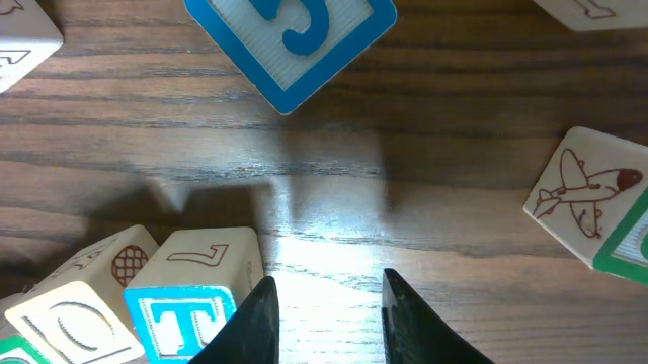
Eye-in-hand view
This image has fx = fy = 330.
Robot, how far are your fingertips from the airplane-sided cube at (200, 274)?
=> approx. 1.3 in
